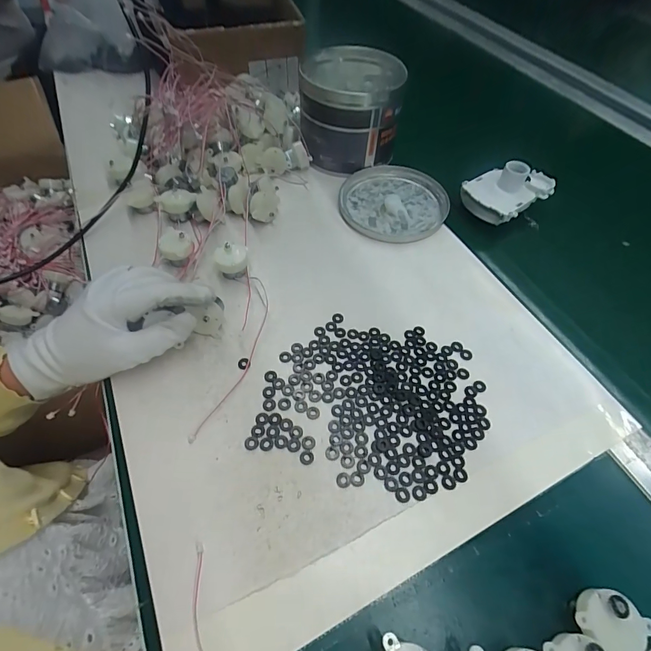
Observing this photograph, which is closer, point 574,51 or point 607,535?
point 607,535

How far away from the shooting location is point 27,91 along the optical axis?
56.8 cm

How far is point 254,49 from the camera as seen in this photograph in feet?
1.639

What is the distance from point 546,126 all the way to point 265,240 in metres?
0.672

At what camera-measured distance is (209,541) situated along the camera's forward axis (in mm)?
248

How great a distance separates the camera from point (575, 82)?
690 millimetres

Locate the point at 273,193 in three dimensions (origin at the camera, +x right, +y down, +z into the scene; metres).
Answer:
(-0.061, -0.155, 0.435)

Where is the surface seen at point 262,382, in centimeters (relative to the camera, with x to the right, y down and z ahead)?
(-5.4, 4.9, 31.6)

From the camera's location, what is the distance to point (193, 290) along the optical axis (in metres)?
0.310

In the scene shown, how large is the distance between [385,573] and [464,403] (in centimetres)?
14.2

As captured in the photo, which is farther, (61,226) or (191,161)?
(61,226)

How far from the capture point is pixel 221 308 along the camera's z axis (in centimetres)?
33.6

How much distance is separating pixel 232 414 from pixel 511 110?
0.790 meters

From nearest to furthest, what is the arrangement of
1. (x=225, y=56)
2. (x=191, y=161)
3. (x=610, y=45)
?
(x=191, y=161), (x=225, y=56), (x=610, y=45)

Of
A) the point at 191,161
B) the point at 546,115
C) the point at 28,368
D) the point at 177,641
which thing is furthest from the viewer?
the point at 546,115

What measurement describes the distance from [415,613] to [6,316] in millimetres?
546

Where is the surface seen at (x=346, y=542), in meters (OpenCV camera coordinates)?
(0.014, 0.147, 0.252)

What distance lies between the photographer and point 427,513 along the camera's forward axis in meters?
0.263

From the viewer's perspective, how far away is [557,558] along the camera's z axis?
250 millimetres

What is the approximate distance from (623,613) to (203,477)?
0.885ft

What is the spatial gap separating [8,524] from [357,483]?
0.693 ft

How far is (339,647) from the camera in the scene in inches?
8.76
